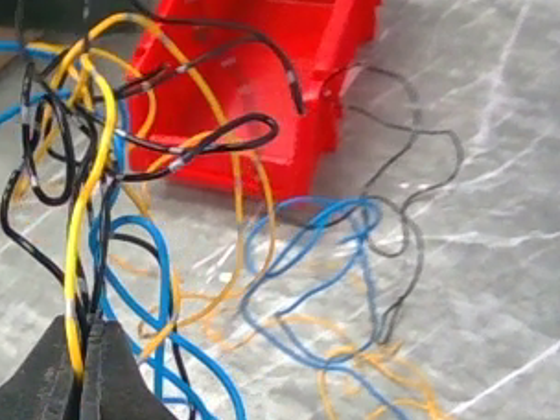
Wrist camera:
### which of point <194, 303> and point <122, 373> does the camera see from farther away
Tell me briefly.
Point <194, 303>.

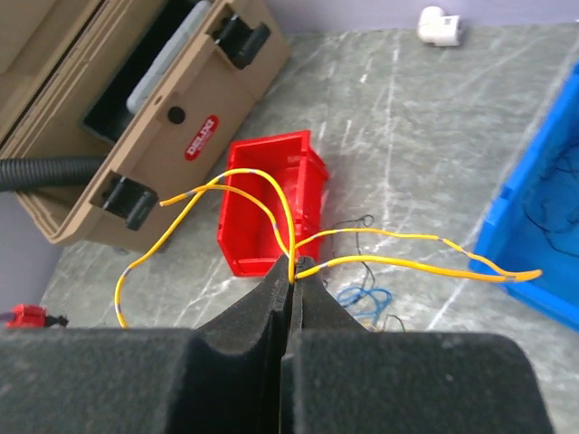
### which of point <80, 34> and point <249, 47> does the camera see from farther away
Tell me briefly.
Point <80, 34>.

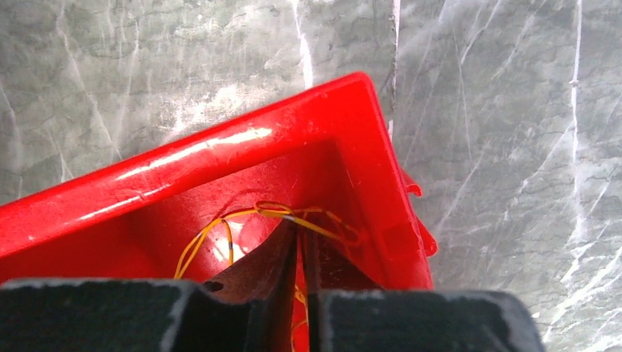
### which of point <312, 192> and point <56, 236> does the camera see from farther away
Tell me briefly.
Point <312, 192>.

